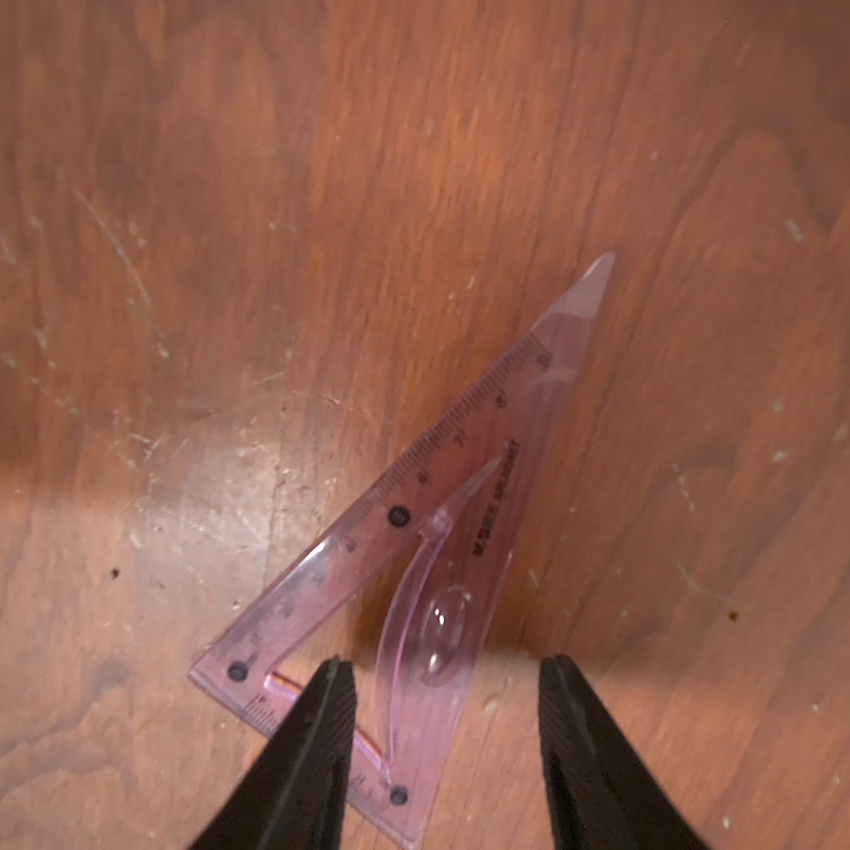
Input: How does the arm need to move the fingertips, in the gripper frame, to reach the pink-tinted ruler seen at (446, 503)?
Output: Left by 0.2 cm; up by 3.3 cm; forward by 1.4 cm.
